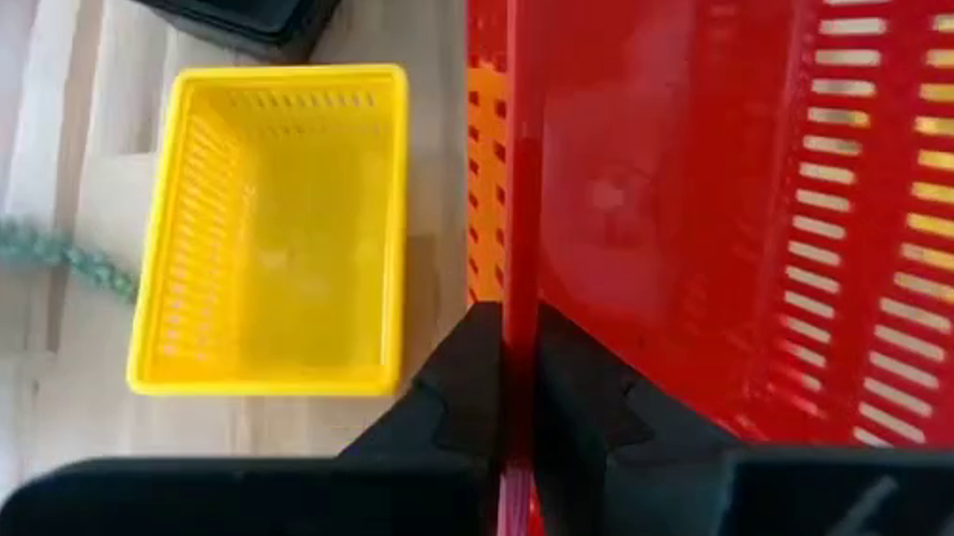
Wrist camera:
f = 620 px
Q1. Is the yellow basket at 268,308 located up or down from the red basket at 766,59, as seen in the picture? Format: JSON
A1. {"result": "down"}

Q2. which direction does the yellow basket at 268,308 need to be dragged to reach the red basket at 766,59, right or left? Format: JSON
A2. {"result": "right"}

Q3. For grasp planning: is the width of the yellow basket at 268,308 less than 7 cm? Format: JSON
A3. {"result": false}

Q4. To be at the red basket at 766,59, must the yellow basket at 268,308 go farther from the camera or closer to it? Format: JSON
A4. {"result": "closer"}

